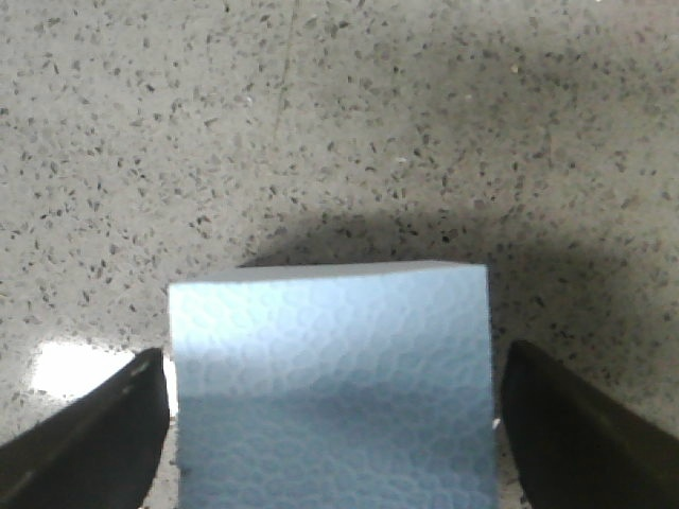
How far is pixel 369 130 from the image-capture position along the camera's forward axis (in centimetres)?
15.9

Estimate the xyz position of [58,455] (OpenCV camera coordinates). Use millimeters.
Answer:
(-39, 30, 74)

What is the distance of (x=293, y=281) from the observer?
0.098 metres

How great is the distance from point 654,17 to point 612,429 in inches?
5.38

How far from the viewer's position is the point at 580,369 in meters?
0.157

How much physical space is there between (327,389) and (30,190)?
117mm

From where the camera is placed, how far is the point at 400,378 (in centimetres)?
9.8

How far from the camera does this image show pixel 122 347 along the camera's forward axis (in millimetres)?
157

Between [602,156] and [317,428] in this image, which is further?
[602,156]

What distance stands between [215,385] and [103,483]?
23 millimetres

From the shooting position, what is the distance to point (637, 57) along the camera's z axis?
159mm

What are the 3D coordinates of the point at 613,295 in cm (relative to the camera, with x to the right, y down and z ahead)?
(8.3, 1.6, 15.7)

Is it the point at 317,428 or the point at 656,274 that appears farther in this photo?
the point at 656,274

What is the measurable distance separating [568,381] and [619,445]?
0.068 feet

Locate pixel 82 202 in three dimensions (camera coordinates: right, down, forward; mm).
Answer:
(-76, -12, 159)

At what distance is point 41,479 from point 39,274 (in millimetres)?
105

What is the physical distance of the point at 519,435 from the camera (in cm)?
10.9

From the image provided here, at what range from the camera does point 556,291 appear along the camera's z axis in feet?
0.516

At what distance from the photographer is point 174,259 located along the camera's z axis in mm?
158

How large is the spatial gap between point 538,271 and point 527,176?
0.095ft
